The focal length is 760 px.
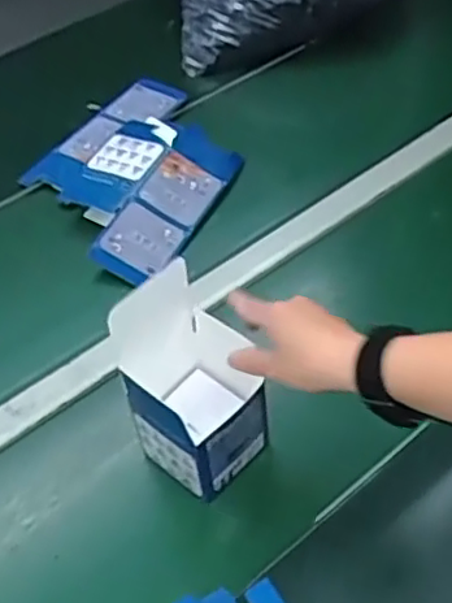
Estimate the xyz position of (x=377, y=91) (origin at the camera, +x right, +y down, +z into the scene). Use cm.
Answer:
(22.0, -30.2, 110.6)

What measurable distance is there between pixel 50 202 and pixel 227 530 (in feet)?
1.433

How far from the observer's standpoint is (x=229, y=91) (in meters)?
1.008

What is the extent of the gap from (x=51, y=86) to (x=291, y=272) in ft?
1.461

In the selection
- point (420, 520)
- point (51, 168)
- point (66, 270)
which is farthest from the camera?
point (51, 168)

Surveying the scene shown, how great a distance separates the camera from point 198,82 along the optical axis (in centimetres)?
103.4

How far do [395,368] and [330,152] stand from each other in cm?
68.1

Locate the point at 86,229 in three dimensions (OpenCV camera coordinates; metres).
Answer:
(-0.155, -0.079, 0.861)

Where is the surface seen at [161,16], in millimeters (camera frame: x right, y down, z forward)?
(-89, -401, 1108)

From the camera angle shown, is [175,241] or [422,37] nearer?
[175,241]

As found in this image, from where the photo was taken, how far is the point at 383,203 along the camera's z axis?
2.829ft

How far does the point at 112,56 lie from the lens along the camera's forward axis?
3.480 ft

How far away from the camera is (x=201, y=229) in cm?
84.3

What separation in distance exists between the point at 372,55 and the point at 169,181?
0.425 m

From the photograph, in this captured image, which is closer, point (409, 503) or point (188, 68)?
point (409, 503)

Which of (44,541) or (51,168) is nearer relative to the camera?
(44,541)

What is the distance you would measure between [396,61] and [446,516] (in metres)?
0.726

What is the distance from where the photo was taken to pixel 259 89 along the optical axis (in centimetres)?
104.1

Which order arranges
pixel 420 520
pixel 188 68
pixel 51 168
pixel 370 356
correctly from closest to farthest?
1. pixel 370 356
2. pixel 420 520
3. pixel 51 168
4. pixel 188 68

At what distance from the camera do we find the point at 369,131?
3.676 ft

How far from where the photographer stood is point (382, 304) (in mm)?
895

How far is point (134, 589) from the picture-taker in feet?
2.030

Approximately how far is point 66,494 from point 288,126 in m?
0.632
